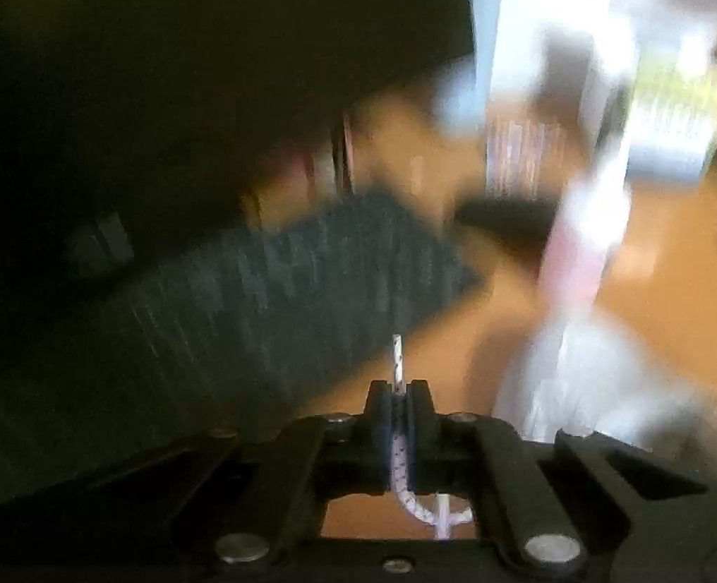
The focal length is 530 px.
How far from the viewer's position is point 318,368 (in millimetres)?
289

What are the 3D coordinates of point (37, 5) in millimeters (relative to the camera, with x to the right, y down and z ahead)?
(-116, -98, 140)

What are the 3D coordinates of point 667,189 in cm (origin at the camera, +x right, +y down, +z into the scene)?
(29.9, -9.8, 44.2)

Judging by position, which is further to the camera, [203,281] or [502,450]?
[203,281]

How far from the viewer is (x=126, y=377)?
26.9 centimetres

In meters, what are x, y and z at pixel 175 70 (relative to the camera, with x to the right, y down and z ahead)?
(-0.076, -0.089, 0.191)

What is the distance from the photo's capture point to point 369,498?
0.835 ft

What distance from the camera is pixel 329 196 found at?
1.374ft

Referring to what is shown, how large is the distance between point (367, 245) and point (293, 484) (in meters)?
0.274

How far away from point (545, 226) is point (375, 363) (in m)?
0.165

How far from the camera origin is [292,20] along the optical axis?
0.721ft

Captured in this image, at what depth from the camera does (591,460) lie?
0.271ft

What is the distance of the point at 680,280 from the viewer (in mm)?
363

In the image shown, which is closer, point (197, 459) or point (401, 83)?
point (197, 459)

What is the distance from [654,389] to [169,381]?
0.252 m

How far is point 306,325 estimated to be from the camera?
30.5 centimetres

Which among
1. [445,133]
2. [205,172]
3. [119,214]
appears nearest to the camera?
[119,214]

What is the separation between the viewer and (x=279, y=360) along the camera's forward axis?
28.9cm

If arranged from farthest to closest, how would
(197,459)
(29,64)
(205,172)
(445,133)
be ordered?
1. (445,133)
2. (205,172)
3. (29,64)
4. (197,459)

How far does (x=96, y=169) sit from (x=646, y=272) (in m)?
0.379

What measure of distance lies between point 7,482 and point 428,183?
1.264ft

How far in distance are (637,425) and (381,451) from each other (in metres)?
0.162

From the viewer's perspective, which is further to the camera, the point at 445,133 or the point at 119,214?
the point at 445,133
